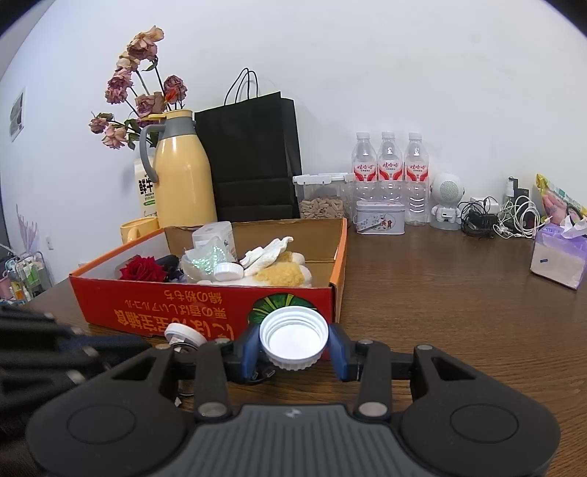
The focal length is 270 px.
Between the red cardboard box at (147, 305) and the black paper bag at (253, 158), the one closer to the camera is the red cardboard box.
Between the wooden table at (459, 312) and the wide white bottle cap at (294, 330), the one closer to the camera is the wide white bottle cap.
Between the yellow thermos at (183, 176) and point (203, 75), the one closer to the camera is the yellow thermos at (183, 176).
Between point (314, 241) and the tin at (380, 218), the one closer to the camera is point (314, 241).
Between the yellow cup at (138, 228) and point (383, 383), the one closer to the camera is point (383, 383).
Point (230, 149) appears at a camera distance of 24 in.
